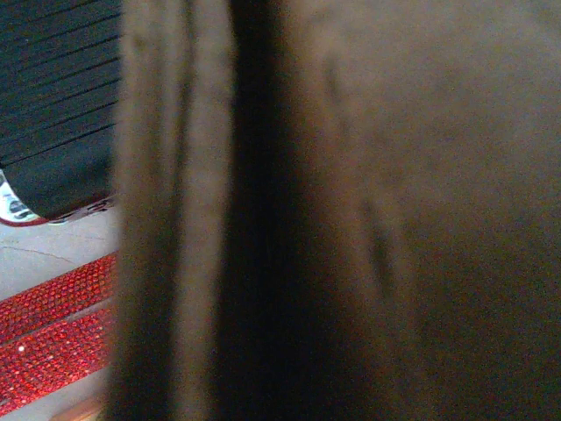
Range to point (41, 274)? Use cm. 14.8
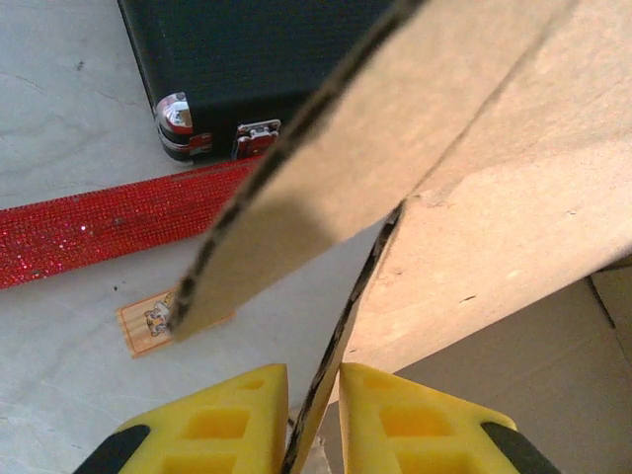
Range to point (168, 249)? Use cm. 23.9
